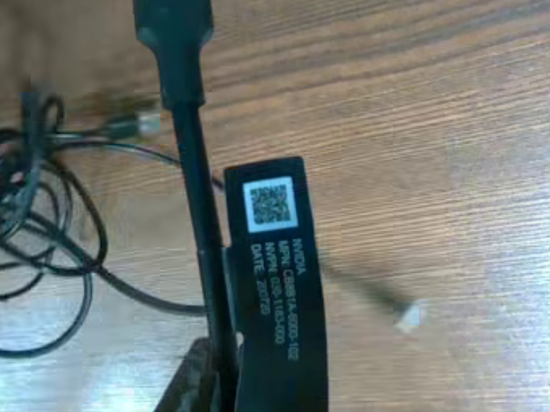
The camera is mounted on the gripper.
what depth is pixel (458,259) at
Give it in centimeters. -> Roughly 27.1 centimeters.
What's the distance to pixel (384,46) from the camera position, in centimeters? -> 24.8 centimeters or so.
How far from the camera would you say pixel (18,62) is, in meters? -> Around 0.293 meters.
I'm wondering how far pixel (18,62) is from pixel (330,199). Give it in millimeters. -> About 198 millimeters.
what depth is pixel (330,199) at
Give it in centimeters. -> 27.6 centimeters.
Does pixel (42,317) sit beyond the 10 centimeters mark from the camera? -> Yes
